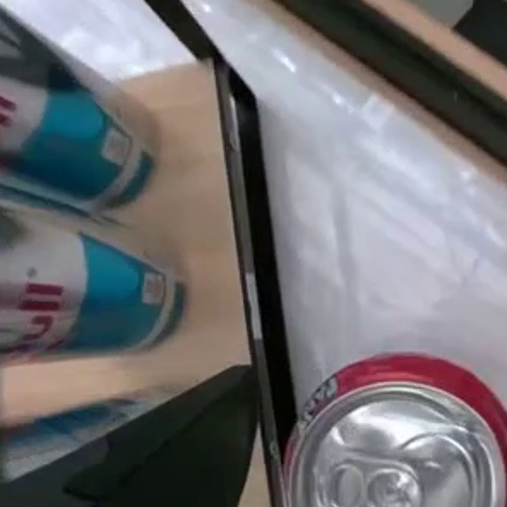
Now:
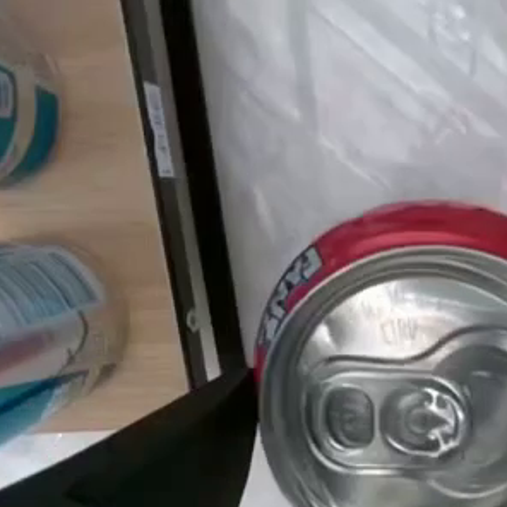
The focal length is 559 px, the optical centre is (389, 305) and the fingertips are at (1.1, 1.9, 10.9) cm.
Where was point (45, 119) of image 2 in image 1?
[178, 301]
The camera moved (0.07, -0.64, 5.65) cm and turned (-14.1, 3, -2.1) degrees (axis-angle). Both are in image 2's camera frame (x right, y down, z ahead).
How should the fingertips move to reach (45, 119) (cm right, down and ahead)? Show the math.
Same point in image 1: (178, 301)
Lens distortion: small
Corrected for the turn = (178, 301) rotated by (14.1, -3, 2.1) degrees = (139, 150)
Parallax in x = 139 - 45 = 94 px
Pixels from centre = 139 - 389 = -250 px
Depth = (focal length * move right - pixels from centre * move ahead) / parallax = (559 * 0.07 - (-250) * 5.65) / 94 = (39.13 - (-1412.5)) / 94 = 1451.63 / 94 = 15.4 cm
Right of the camera = (x - centre x) * depth / focal length = (45 - 389) * 15.4 / 559 = -9.5 cm
Down from the camera = (y - centre y) * depth / focal length = (119 - 305) * 15.4 / 559 = -5.1 cm
Offset = (right, down, depth) - fingertips = (-9.5, -5.1, 15.4) - (1.1, 1.9, 10.9) = (-10.6, -7.0, 4.5) cm
Is that point where the fingertips would close? no
